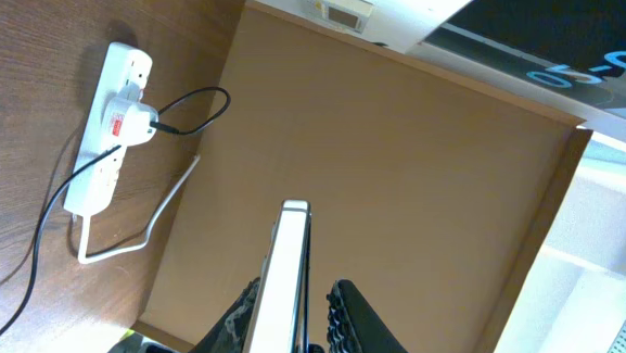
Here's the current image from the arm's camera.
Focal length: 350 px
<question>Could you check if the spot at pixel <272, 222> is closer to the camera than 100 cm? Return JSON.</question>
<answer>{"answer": true}</answer>
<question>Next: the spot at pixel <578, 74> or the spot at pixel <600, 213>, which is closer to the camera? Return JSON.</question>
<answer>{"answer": "spot at pixel <578, 74>"}</answer>
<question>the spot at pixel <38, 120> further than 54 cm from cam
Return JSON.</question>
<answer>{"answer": false}</answer>
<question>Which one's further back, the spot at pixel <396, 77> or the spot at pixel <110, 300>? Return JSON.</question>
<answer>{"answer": "spot at pixel <396, 77>"}</answer>
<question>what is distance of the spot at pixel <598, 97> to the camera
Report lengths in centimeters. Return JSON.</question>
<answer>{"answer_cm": 71.8}</answer>
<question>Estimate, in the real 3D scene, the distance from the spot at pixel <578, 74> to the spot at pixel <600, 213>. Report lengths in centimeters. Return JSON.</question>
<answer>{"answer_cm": 168.4}</answer>
